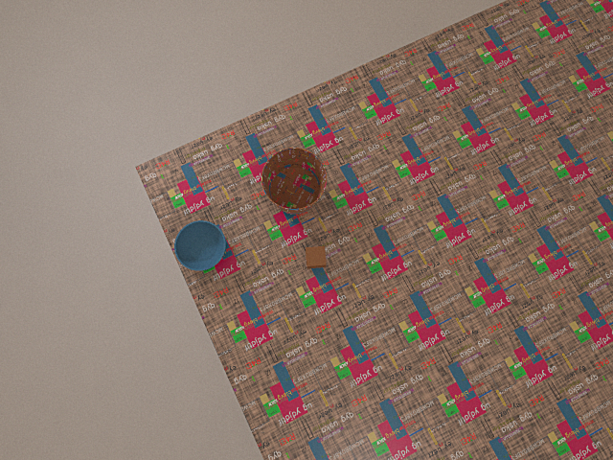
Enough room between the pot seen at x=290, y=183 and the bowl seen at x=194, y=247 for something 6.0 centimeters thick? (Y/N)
Y.

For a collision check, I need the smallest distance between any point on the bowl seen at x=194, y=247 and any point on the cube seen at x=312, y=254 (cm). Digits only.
16.1

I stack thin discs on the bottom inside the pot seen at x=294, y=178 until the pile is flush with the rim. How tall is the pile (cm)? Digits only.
7.8

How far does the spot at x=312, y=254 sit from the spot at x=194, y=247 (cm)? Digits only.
24.7

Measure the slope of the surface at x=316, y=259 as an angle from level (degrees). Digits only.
0

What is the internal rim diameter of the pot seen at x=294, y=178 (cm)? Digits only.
12.5

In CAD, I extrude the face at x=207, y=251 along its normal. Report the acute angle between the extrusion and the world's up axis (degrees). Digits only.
0

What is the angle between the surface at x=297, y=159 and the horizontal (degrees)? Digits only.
82

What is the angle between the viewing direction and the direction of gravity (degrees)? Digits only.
12

